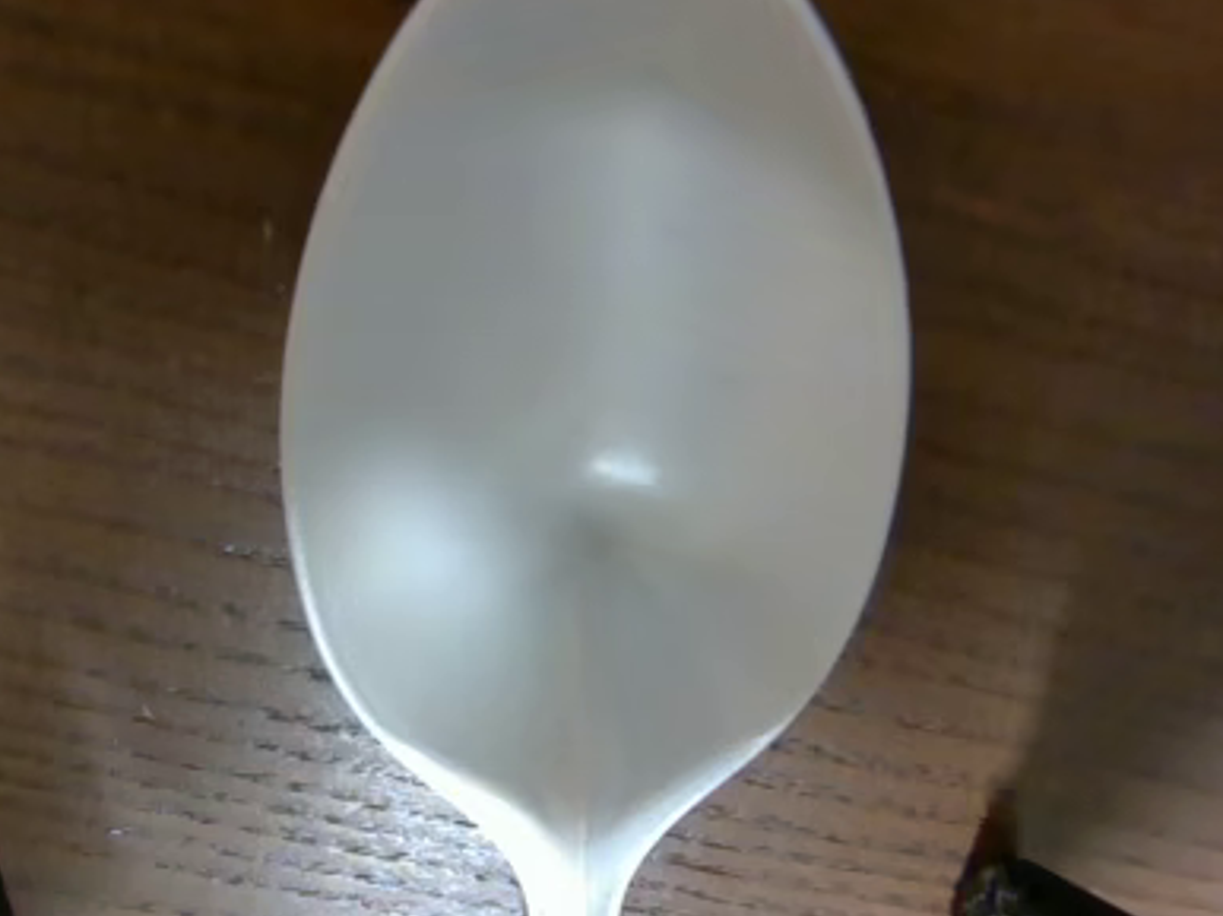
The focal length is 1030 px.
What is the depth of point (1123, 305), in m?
0.07
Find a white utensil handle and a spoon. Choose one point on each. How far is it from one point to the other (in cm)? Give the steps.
White utensil handle: pixel (575, 908), depth ~ 8.5 cm
Spoon: pixel (597, 369), depth ~ 6.6 cm
Gap across the image ~ 4.1 cm
Depth gap = 8.5 - 6.6 = 1.9 cm
Total distance = sqrt(gap across the image**2 + depth gap**2) = sqrt(4.1**2 + 1.9**2) = 4.5 cm
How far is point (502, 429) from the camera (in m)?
0.07
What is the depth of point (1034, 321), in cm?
6.8
